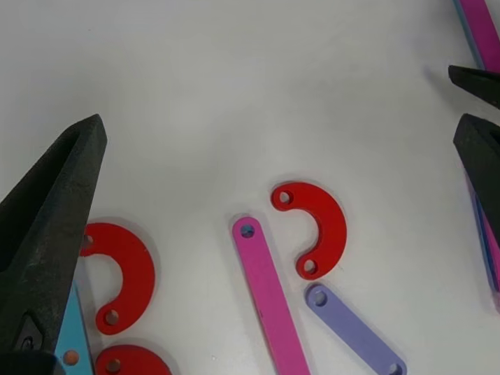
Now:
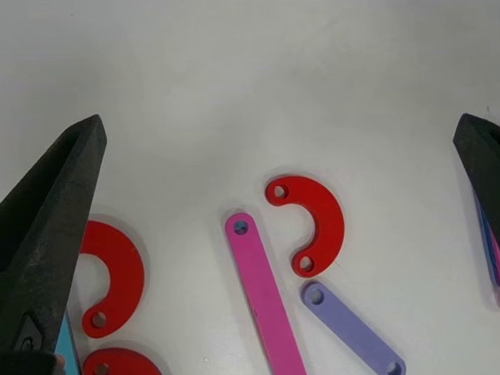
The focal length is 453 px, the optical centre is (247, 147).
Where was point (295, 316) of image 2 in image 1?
[299, 317]
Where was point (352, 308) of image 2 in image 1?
[354, 310]
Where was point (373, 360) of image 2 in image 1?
[375, 361]
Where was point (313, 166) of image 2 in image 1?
[317, 174]
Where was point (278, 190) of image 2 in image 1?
[283, 196]
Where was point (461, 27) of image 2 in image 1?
[459, 42]
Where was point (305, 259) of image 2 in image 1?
[309, 262]
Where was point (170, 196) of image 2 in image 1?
[180, 201]
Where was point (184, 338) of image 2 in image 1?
[192, 337]
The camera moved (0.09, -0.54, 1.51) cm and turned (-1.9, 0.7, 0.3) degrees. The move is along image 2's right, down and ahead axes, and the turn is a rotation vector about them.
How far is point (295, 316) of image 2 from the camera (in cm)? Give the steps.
Match in image 1: (299, 317)
Lens distortion: small
Corrected for the turn = (299, 317) rotated by (1.9, -0.7, -0.3) degrees = (294, 300)
Parallax in y = 300 - 316 = -16 px
Pixels from centre = 300 - 147 = 153 px
Depth = (focal length · move down - pixels from centre · move ahead) / parallax = (453 · (-0.54) - 153 · 1.51) / (-16) = (-244.62 - 231.03) / (-16) = -475.65 / (-16) = 29.7 cm
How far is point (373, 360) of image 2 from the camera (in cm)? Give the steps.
Match in image 1: (375, 361)
Lens distortion: small
Corrected for the turn = (375, 361) rotated by (1.9, -0.7, -0.3) degrees = (368, 342)
Parallax in y = 342 - 360 = -18 px
Pixels from centre = 342 - 147 = 195 px
Depth = (focal length · move down - pixels from centre · move ahead) / parallax = (453 · (-0.54) - 195 · 1.51) / (-18) = (-244.62 - 294.45) / (-18) = -539.07 / (-18) = 29.9 cm
